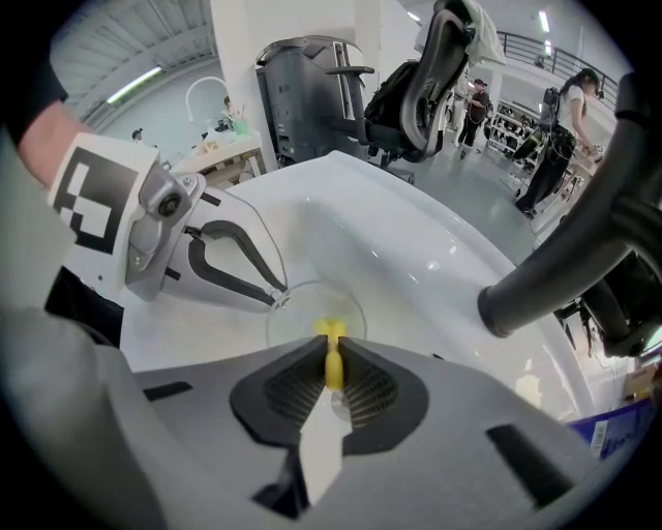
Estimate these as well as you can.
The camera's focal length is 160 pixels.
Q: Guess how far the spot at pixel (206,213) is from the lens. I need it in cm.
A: 9.7 centimeters.
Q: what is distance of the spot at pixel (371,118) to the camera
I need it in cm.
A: 61.4 centimeters.
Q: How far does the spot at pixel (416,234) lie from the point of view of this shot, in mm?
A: 151 millimeters.
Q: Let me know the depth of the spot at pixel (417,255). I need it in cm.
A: 13.7 centimeters.
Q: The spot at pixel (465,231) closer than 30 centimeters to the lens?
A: Yes.
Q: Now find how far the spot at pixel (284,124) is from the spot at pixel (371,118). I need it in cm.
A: 68.4 centimeters.
